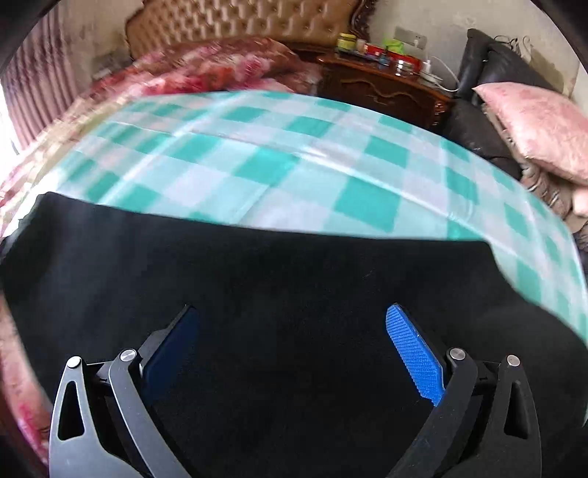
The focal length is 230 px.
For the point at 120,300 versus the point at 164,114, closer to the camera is the point at 120,300.
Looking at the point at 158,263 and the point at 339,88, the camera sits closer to the point at 158,263.
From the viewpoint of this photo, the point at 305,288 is 140 mm away.
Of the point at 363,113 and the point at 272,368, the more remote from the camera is the point at 363,113.
